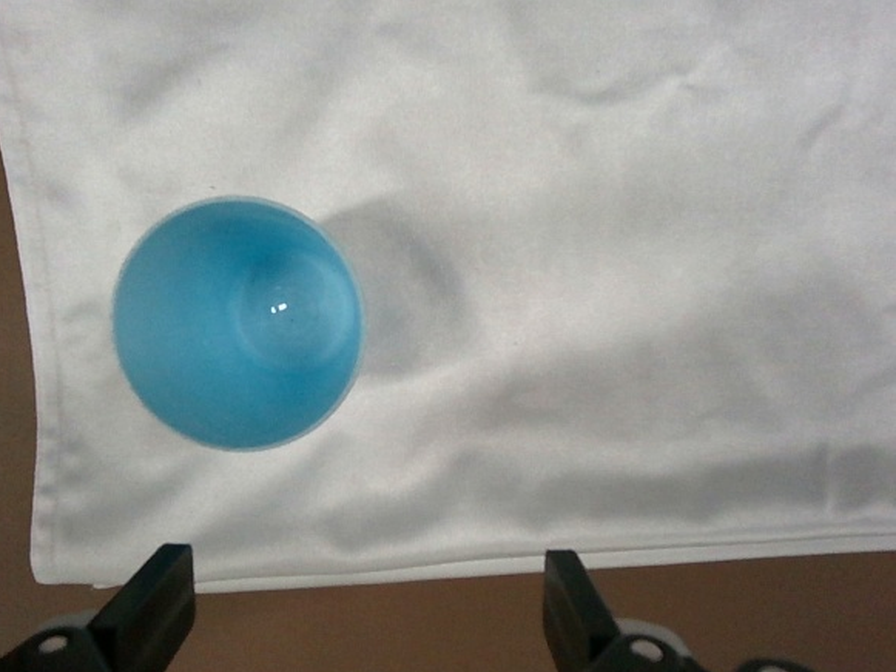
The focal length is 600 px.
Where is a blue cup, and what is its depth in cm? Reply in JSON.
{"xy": [239, 324], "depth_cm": 25.8}
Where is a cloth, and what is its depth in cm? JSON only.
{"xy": [603, 193], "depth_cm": 25.0}
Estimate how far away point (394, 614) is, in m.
0.27
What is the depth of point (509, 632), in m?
0.27
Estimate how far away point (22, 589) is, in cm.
27.6
